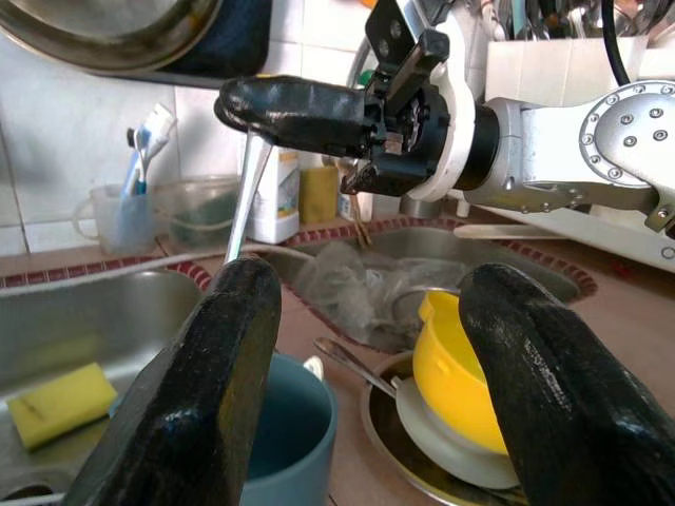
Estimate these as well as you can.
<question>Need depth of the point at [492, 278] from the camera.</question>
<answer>About 9.6 cm</answer>
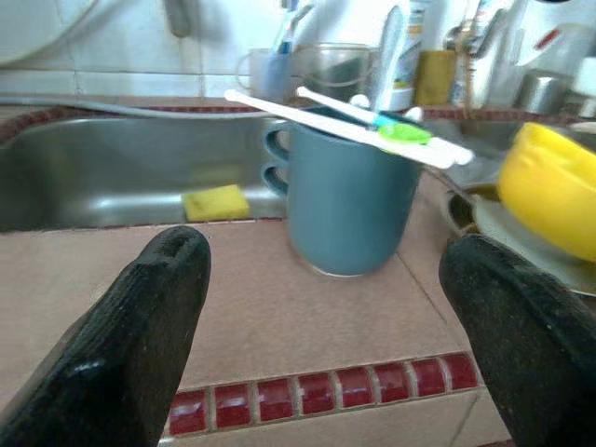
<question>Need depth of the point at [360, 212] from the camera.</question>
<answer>About 21.6 cm</answer>
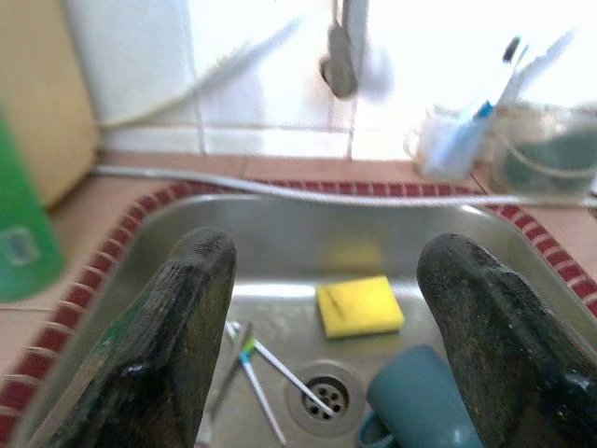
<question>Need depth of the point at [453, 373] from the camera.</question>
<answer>About 8.4 cm</answer>
